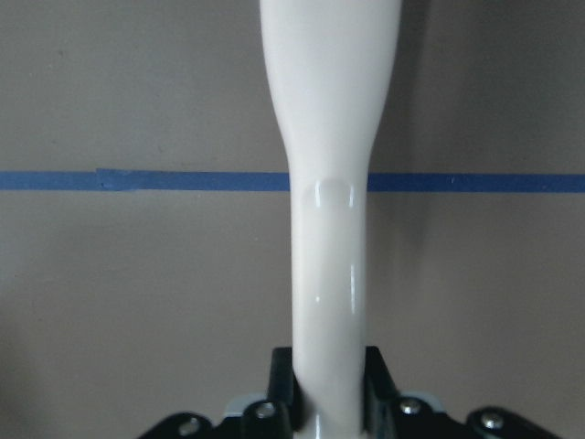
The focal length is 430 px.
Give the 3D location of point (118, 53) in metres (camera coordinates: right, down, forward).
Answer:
(-0.074, -0.070, 0.179)

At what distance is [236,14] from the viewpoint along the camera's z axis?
0.567ft

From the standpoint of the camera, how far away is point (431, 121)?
0.638 ft

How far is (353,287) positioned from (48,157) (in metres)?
0.16

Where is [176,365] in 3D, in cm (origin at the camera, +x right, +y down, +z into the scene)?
(-7.2, 8.9, 26.0)

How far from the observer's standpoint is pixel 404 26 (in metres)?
0.18

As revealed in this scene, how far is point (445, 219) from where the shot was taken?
0.713ft

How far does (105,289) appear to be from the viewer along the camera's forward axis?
234 millimetres

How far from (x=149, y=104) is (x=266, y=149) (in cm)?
5.5

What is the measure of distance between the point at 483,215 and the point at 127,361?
22.1 cm

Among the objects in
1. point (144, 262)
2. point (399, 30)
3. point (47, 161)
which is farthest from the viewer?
point (144, 262)

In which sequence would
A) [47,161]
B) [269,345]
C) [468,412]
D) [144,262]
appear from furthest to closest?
[468,412], [269,345], [144,262], [47,161]

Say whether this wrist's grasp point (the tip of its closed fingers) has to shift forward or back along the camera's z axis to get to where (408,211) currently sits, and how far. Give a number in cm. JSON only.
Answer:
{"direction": "forward", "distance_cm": 5.5}

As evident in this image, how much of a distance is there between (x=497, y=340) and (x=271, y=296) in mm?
139

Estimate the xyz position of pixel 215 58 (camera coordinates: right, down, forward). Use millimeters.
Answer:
(-34, -68, 181)

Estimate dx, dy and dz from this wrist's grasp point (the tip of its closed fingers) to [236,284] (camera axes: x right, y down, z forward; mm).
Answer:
(-44, -22, 73)

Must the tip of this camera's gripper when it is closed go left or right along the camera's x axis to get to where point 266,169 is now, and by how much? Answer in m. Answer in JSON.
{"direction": "left", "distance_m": 0.025}

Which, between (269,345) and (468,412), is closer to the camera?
(269,345)

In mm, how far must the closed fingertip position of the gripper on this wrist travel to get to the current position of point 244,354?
108

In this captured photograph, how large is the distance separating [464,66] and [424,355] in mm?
167

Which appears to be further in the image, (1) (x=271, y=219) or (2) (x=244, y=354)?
(2) (x=244, y=354)

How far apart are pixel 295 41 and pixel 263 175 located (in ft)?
0.31

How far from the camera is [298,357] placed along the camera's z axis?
13.3 centimetres

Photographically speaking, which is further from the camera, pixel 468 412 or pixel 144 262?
pixel 468 412

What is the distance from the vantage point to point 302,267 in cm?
13.0

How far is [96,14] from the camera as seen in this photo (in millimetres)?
172

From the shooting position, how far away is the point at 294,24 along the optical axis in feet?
0.37
